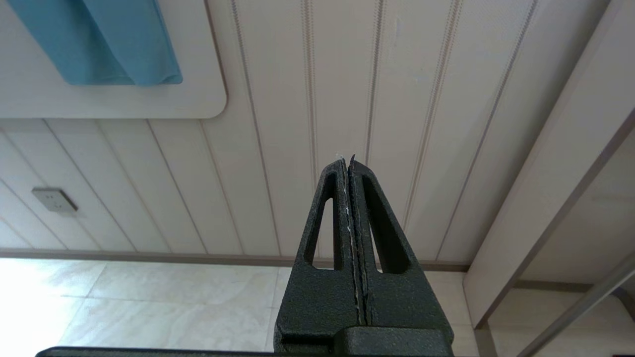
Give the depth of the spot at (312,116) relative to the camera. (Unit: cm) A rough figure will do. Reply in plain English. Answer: Roughly 65 cm.
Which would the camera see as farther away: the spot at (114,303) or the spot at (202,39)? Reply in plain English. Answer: The spot at (114,303) is the more distant one.
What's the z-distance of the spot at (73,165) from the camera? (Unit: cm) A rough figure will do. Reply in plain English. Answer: The spot at (73,165) sits about 77 cm away.
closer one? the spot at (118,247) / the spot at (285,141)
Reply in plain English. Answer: That would be the spot at (285,141).
